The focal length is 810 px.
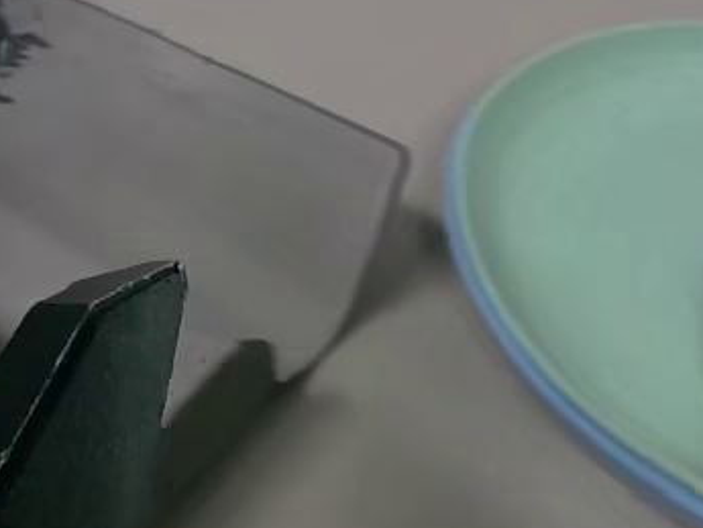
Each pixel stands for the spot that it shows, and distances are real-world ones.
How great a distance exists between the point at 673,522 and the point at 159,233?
14.2cm

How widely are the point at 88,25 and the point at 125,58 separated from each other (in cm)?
1.6

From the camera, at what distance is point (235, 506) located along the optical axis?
0.169m

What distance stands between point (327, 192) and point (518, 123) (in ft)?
0.244

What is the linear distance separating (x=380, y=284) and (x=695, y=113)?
12.7 cm

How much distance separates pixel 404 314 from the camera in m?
0.205

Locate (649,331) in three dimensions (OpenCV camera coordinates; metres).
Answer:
(0.074, 0.017, 0.203)

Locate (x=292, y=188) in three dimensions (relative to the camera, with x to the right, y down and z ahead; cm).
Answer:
(-1.4, -1.8, 19.5)

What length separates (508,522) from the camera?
0.173 m

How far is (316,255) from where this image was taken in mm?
197

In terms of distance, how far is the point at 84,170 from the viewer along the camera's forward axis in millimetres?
229

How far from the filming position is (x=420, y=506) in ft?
0.565

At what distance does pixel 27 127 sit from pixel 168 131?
5.4cm

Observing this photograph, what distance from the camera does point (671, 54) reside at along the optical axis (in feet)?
0.846

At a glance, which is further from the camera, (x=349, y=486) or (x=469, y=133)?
(x=469, y=133)

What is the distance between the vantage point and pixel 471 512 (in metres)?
0.173

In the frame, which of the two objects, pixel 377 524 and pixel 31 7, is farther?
pixel 31 7

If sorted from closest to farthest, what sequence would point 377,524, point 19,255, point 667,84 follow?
point 377,524 < point 19,255 < point 667,84

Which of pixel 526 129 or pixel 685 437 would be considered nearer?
pixel 685 437

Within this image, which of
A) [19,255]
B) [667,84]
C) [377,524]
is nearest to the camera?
[377,524]

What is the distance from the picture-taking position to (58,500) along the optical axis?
69 millimetres

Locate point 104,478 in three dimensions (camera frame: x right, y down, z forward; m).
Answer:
(-0.024, 0.020, 0.079)
